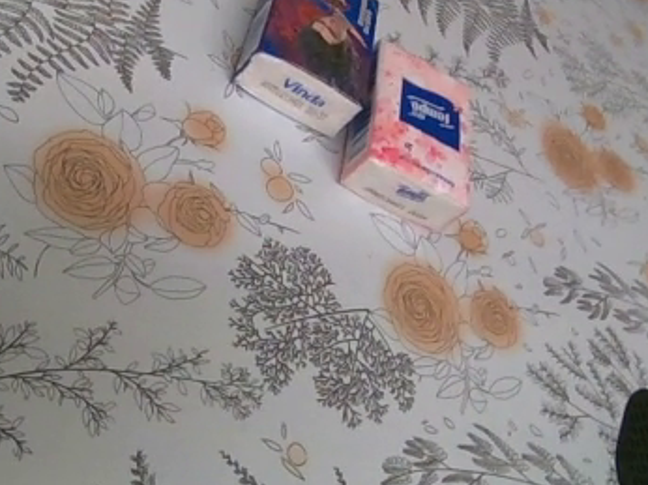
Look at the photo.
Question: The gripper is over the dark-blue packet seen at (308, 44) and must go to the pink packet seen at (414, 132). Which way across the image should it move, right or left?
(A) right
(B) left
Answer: A

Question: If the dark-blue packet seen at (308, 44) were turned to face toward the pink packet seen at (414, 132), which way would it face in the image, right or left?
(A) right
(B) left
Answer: A

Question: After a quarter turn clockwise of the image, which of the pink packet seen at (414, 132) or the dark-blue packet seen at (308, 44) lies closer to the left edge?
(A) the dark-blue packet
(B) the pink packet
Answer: B

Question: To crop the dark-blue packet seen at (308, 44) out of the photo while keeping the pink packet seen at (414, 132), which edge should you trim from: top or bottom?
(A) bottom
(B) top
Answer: B

